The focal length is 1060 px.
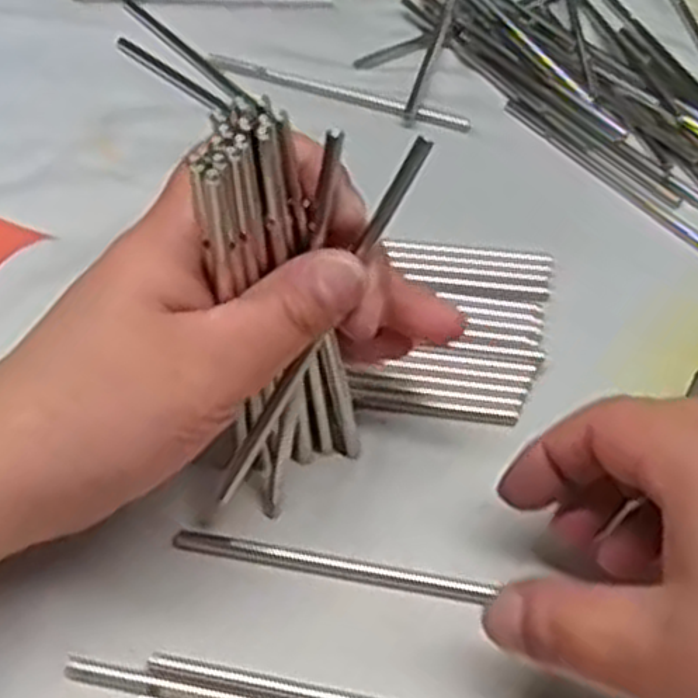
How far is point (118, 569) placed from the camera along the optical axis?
1.029 feet

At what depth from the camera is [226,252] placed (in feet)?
0.874

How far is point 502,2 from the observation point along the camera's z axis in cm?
49.0

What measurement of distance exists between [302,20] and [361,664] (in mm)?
305

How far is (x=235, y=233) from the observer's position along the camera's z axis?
266 millimetres

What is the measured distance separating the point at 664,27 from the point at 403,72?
130mm

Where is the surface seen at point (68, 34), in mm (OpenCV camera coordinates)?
(-125, -140, 475)

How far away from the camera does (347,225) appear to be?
285 mm

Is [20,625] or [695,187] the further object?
[695,187]

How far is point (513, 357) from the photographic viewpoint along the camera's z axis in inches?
14.14

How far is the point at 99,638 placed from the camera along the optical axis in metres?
0.299

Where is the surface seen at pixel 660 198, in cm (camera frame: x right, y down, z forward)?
(12.5, -6.0, 41.8)

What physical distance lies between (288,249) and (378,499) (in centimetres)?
9.1

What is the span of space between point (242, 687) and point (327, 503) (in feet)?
0.207

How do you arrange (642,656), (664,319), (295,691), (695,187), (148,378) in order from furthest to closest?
(695,187), (664,319), (295,691), (148,378), (642,656)

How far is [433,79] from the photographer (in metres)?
0.458

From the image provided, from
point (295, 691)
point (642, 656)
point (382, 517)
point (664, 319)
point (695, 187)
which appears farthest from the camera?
point (695, 187)

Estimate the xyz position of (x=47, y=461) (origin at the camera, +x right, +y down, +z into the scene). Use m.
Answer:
(-0.072, 0.027, 0.260)

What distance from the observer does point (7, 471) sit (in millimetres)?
259

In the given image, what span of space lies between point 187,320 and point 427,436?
0.112m

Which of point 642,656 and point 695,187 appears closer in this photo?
point 642,656

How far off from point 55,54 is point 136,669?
0.284 meters

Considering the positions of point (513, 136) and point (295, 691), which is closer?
point (295, 691)
